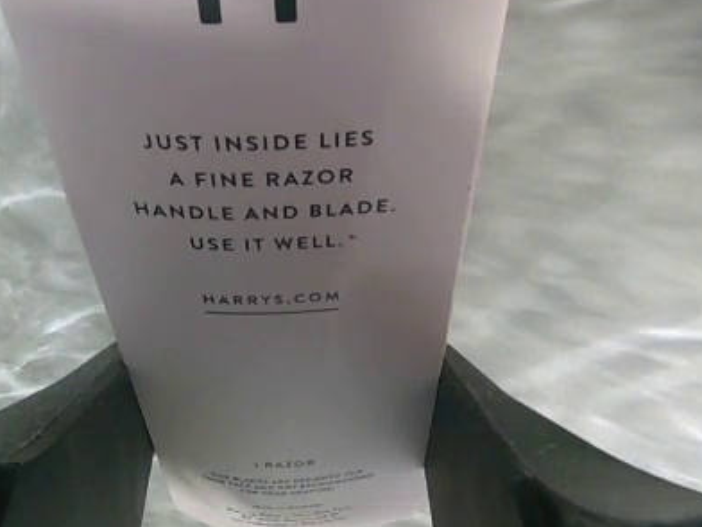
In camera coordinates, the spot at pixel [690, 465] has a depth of 0.314 m.
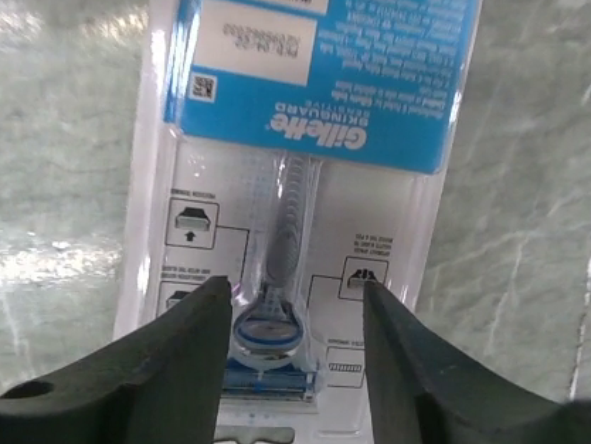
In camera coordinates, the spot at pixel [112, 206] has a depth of 0.180 m.
